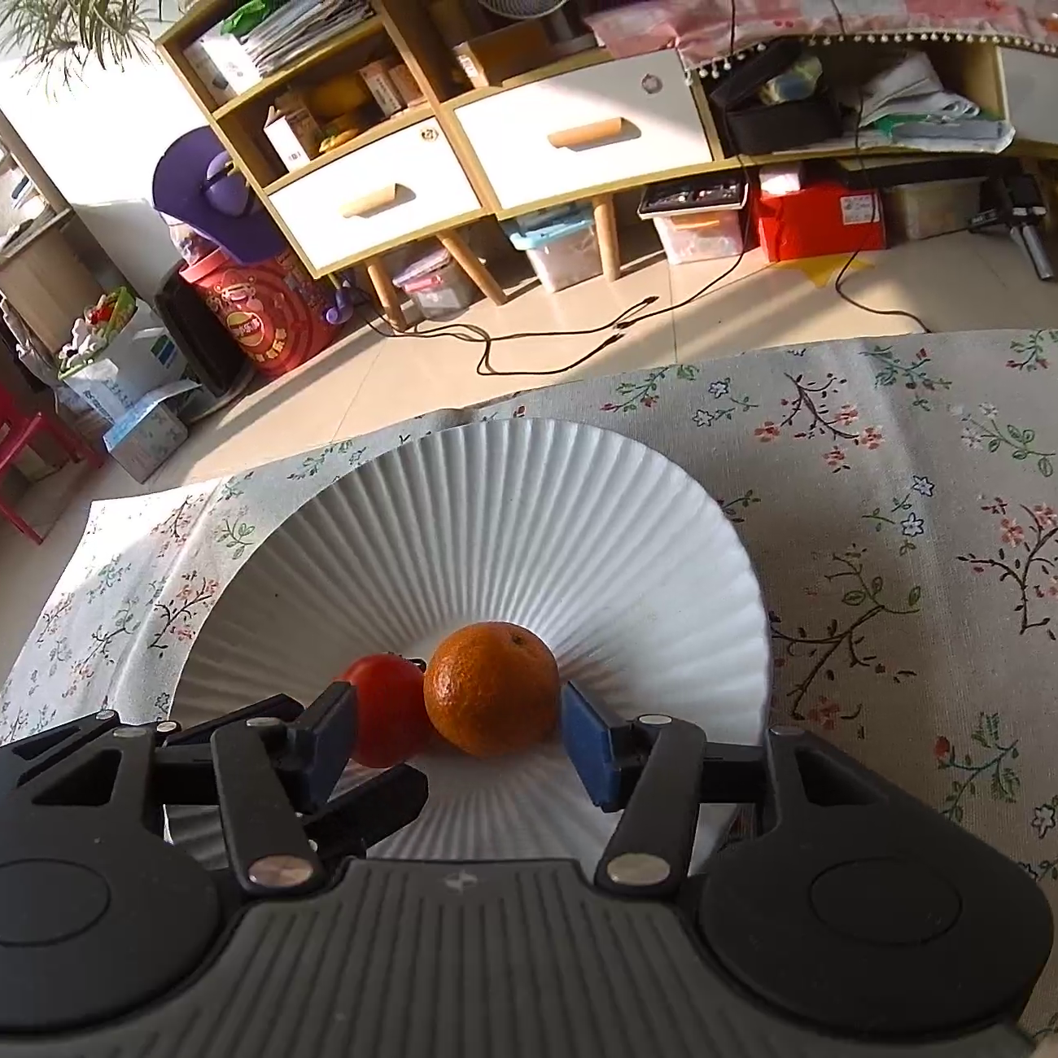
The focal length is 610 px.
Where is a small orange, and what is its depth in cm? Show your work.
Pixel: (492, 677)
Opposite edges: (424, 698), (558, 679)
Span in the image = sqrt((558 - 424)**2 + (698 - 679)**2) = 135 px
True span ~ 3.9 cm
Distance from the camera = focal length * true span / span in the image = 610 * 3.9 / 135 = 17.6 cm
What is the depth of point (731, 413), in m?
0.23
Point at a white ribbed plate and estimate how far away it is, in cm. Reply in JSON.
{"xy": [565, 531], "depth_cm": 20.6}
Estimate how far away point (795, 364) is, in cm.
22.6
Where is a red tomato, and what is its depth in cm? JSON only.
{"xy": [388, 684], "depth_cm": 18.3}
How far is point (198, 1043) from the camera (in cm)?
3.2
